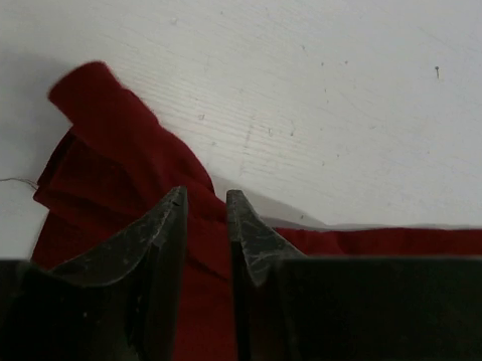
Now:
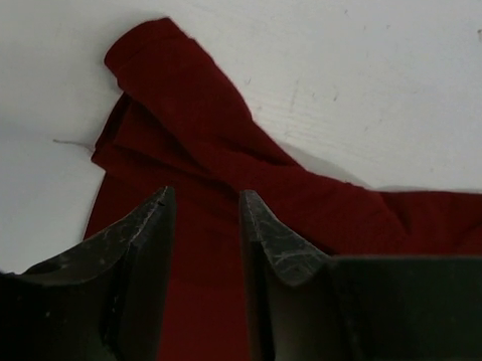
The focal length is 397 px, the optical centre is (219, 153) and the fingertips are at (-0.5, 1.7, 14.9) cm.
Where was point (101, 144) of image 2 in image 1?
[44, 181]
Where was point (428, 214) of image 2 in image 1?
[383, 251]
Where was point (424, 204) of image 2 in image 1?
[379, 240]
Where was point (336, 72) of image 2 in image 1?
[293, 107]
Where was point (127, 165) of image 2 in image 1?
[70, 204]
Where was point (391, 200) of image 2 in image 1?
[346, 238]
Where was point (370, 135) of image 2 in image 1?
[328, 170]
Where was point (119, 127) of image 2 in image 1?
[60, 165]
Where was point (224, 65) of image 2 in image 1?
[177, 102]
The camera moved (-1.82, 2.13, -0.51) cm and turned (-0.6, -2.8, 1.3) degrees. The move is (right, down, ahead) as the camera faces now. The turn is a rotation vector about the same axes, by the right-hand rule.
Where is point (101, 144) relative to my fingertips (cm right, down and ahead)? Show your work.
In image 1: (44, 181)
Lens distortion: small
Corrected for the turn = (44, 181) rotated by (0.6, 2.8, -1.3) degrees = (67, 180)
Parallax in y = 180 - 144 = 36 px
Pixels from centre = 180 - 153 = 27 px
Depth = (focal length * move down - pixels from centre * move ahead) / parallax = (397 * 2.13 - 27 * (-0.51)) / 36 = (845.61 - (-13.77)) / 36 = 859.38 / 36 = 23.9 cm
Right of the camera = (x - centre x) * depth / focal length = (101 - 219) * 23.9 / 397 = -7.1 cm
Down from the camera = (y - centre y) * depth / focal length = (144 - 153) * 23.9 / 397 = -0.5 cm
Offset = (right, down, depth) - fingertips = (-7.1, -0.5, 23.9) - (-0.5, 1.7, 14.9) = (-6.6, -2.2, 9.0) cm
Between the fingers? no
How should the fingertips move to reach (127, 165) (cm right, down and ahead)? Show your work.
In image 1: (70, 204)
Lens distortion: small
Corrected for the turn = (70, 204) rotated by (0.6, 2.8, -1.3) degrees = (93, 202)
Parallax in y = 202 - 165 = 37 px
Pixels from centre = 202 - 153 = 49 px
Depth = (focal length * move down - pixels from centre * move ahead) / parallax = (397 * 2.13 - 49 * (-0.51)) / 37 = (845.61 - (-24.99)) / 37 = 870.6 / 37 = 23.5 cm
Right of the camera = (x - centre x) * depth / focal length = (127 - 219) * 23.5 / 397 = -5.4 cm
Down from the camera = (y - centre y) * depth / focal length = (165 - 153) * 23.5 / 397 = 0.7 cm
Offset = (right, down, depth) - fingertips = (-5.4, 0.7, 23.5) - (-0.5, 1.7, 14.9) = (-4.9, -1.0, 8.6) cm
Between the fingers? no
